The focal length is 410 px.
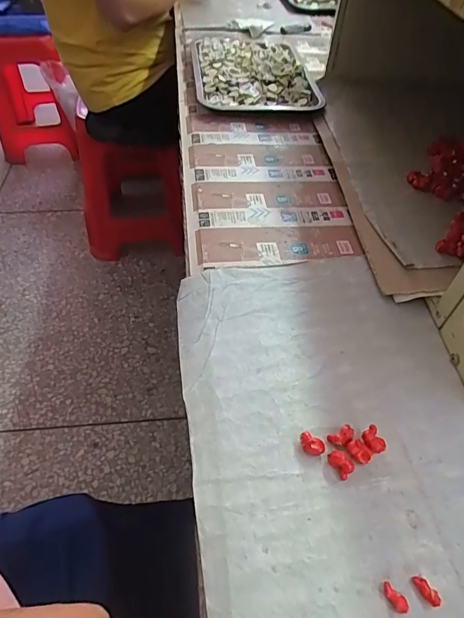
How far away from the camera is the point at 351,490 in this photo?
308 millimetres

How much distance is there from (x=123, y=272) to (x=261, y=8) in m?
0.85

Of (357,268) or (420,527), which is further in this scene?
(357,268)

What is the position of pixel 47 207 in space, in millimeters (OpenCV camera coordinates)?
(-733, -404, 1642)

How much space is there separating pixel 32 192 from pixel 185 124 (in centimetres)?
135.3

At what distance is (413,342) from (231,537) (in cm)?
23.8

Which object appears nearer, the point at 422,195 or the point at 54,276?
the point at 422,195

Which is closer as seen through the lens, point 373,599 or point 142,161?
point 373,599

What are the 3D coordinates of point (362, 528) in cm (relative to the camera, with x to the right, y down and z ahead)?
(9.2, 15.5, 29.2)

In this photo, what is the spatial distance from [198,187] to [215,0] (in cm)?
75.1

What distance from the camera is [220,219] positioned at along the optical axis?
0.50 m

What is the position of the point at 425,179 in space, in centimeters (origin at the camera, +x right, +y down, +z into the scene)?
(24.9, -16.7, 53.2)

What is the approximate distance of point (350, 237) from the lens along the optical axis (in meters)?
0.49

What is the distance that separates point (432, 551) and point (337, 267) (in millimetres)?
273

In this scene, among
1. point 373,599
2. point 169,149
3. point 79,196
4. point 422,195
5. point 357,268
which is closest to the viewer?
point 373,599

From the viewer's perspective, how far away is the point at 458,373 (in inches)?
14.77

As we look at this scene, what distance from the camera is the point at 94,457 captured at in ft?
3.36

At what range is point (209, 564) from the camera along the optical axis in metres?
0.28

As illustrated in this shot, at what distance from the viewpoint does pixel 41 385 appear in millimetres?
1149

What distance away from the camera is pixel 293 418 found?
13.48 inches

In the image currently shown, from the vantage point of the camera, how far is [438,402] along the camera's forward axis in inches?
14.11

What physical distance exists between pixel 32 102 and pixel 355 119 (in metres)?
2.19

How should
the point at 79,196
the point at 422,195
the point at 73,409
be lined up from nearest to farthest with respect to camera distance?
the point at 422,195
the point at 73,409
the point at 79,196
